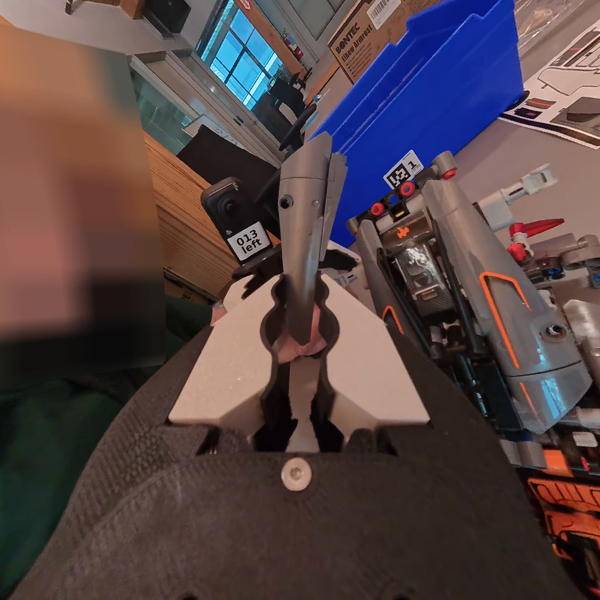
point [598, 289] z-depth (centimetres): 14.6
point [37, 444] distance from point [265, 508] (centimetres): 29.1
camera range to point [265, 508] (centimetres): 4.5
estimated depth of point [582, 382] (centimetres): 9.2
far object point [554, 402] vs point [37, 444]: point [37, 444]
